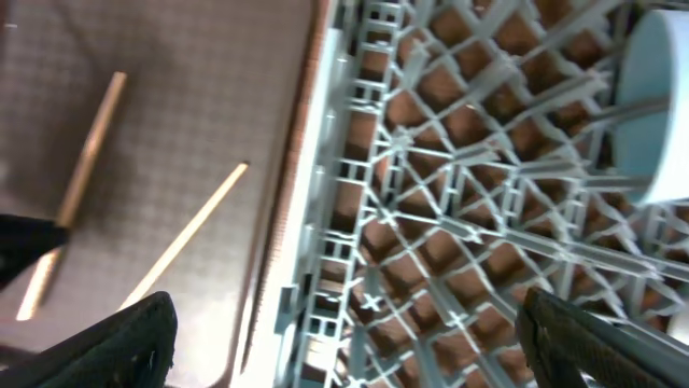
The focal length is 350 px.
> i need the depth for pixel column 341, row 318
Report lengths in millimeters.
approximately 295 millimeters
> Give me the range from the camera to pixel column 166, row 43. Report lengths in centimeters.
approximately 31 centimeters
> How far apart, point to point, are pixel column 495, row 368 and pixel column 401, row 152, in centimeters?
approximately 19 centimeters
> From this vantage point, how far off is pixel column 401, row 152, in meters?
approximately 0.29 meters
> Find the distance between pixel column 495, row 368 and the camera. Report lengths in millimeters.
approximately 270 millimeters
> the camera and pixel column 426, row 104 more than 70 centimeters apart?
nope
